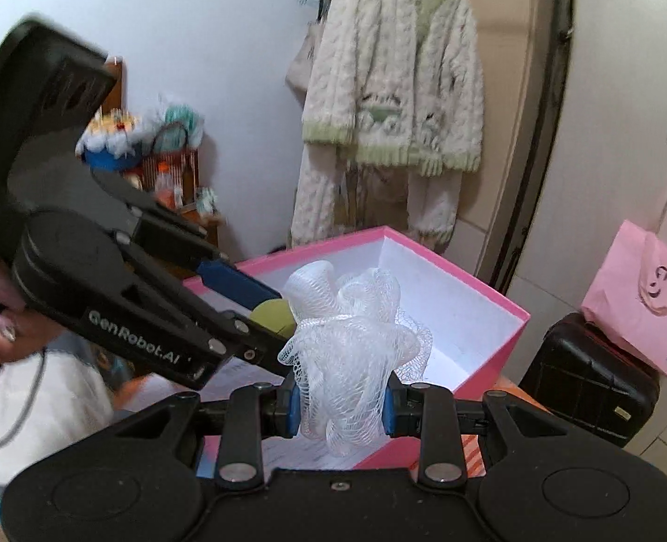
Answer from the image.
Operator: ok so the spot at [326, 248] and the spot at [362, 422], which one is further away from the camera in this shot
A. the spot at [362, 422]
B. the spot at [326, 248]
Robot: B
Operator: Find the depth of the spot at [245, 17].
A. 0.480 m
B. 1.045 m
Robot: B
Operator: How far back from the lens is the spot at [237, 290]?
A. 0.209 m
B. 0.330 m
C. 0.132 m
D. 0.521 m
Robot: A
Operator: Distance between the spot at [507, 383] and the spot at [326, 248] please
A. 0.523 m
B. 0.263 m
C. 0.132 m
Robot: B
